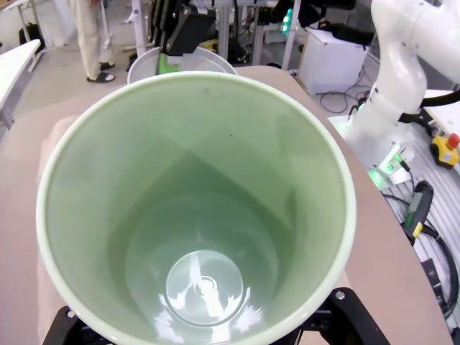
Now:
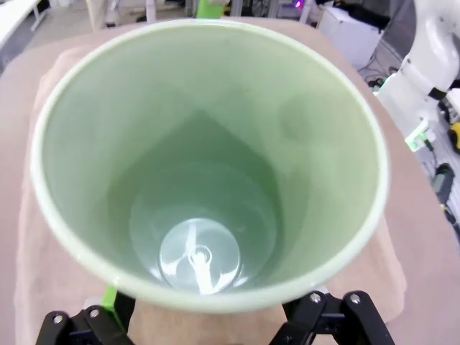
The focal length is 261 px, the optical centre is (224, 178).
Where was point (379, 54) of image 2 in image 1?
[367, 70]
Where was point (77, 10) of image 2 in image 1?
[71, 50]
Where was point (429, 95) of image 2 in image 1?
[399, 120]
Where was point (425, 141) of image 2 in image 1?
[401, 162]
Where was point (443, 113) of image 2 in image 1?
[422, 128]
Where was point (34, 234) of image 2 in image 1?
[51, 280]
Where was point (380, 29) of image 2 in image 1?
[364, 46]
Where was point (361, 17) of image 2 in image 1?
[345, 37]
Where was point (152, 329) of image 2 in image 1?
out of view
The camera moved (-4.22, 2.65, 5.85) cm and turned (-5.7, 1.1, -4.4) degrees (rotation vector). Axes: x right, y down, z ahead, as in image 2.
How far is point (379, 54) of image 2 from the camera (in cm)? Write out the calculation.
Same point in image 1: (367, 70)
Lens distortion: too large to triangulate
Depth by eye ≈ 230.8 cm
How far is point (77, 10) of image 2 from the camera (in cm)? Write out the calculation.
Same point in image 1: (71, 50)
Lens distortion: too large to triangulate
Depth by eye ≈ 216.3 cm
